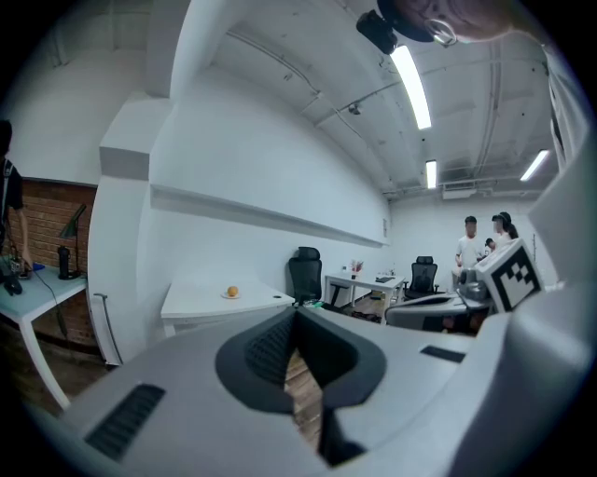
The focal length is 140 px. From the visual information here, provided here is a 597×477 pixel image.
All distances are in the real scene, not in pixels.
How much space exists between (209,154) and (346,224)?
2.062 m

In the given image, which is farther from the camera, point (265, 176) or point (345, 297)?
point (345, 297)

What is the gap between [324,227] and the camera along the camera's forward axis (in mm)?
2075

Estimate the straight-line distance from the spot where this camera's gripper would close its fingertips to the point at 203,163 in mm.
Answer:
1274

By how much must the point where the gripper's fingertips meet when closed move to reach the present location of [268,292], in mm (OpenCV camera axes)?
(-251, 369, 951)

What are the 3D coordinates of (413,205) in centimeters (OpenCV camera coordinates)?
(378.8, -111.0, 382.5)

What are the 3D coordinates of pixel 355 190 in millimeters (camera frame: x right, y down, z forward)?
(1123, -958, 2580)

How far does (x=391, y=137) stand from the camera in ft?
6.693

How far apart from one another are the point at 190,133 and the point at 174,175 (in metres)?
0.395

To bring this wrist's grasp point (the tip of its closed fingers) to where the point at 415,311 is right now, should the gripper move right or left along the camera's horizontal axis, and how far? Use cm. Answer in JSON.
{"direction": "right", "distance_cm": 11.5}

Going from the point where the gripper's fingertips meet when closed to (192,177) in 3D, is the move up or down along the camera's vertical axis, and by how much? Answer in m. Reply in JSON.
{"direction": "up", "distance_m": 0.515}

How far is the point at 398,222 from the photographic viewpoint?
13.679 ft

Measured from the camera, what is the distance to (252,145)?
1.181 metres

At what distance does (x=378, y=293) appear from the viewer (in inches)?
131.25

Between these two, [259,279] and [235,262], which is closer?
[235,262]

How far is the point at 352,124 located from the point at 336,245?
82.79 inches

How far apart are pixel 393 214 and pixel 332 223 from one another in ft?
12.138

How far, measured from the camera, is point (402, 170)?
2.946 metres

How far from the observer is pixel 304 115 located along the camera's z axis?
1690 millimetres

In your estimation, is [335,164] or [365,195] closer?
[335,164]

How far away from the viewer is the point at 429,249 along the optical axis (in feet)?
10.996

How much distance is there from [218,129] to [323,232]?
5.836 ft

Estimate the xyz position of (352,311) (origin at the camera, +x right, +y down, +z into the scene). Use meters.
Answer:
(0.970, 1.329, 2.307)

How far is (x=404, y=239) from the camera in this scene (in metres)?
3.974

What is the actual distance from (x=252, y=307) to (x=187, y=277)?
67.1 cm

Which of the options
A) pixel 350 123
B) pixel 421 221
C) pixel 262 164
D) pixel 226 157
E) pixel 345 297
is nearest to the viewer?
pixel 226 157

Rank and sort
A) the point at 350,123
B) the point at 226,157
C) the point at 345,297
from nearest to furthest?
the point at 226,157 → the point at 350,123 → the point at 345,297
